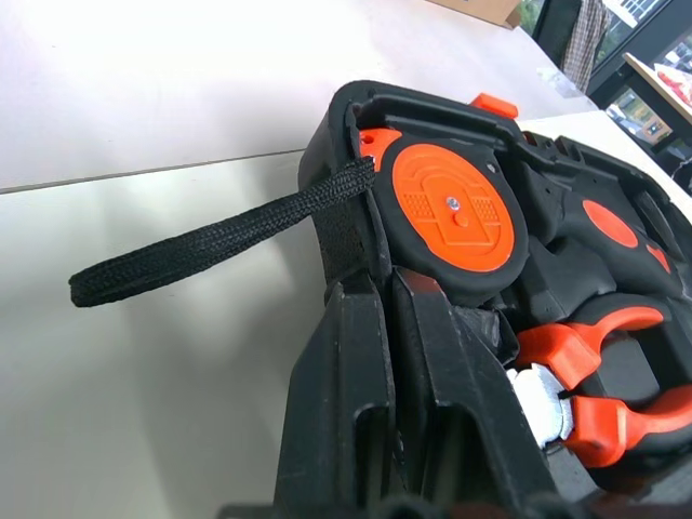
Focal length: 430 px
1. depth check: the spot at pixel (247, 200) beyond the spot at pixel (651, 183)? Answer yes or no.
No.
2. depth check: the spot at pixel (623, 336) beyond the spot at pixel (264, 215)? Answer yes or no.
Yes.
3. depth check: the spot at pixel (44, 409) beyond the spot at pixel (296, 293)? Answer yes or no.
No.
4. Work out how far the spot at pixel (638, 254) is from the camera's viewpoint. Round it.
6 inches.
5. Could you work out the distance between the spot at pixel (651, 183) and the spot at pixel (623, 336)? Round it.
4 inches.
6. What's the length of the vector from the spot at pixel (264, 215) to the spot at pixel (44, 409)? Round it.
2 inches.
